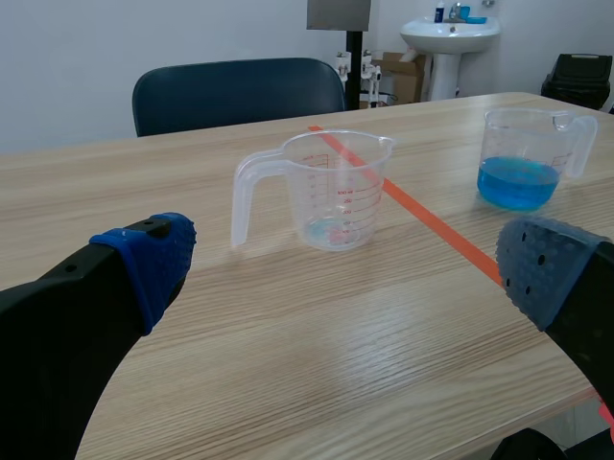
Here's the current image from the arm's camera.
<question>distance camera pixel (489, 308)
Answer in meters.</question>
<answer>0.280 m.</answer>
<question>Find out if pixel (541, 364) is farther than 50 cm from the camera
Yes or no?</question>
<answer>No.</answer>
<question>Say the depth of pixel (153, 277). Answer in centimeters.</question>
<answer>9.4 cm.</answer>
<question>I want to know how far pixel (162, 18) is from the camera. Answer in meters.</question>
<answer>1.239 m.</answer>
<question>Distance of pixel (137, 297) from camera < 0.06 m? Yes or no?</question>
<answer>No.</answer>
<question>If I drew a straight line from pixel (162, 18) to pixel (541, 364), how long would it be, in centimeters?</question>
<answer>143.6 cm.</answer>
